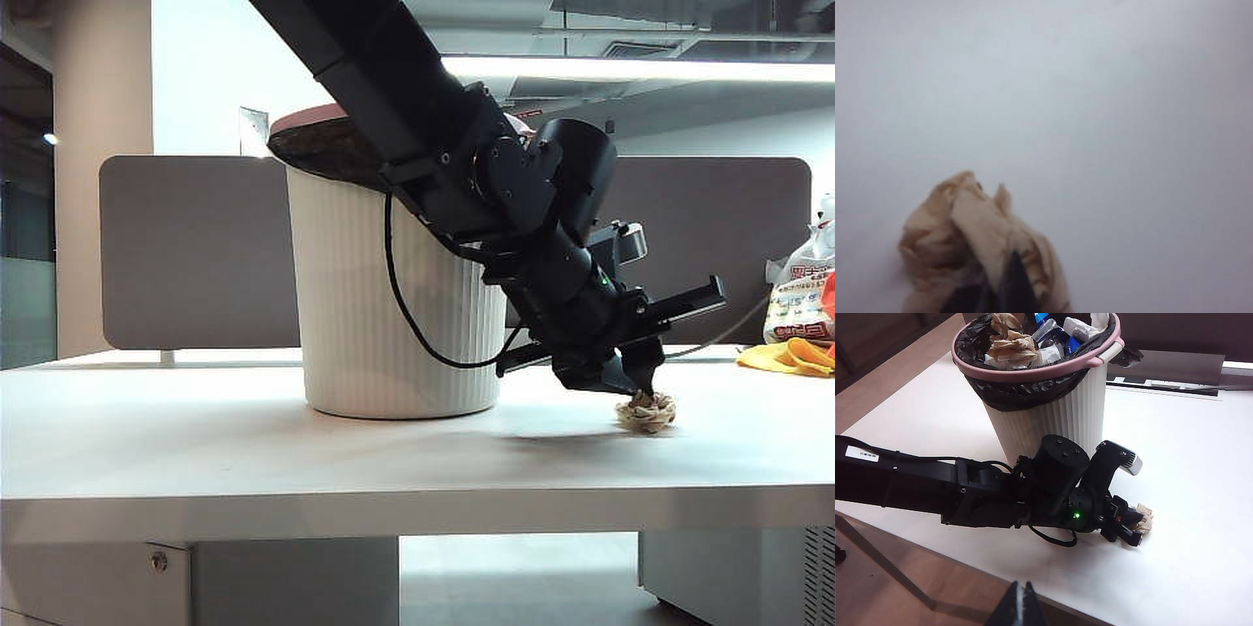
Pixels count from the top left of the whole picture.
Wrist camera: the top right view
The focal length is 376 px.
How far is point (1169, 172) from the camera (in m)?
0.167
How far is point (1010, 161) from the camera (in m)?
0.146
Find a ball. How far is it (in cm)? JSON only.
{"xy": [952, 234], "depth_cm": 10.7}
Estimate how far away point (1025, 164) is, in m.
0.147
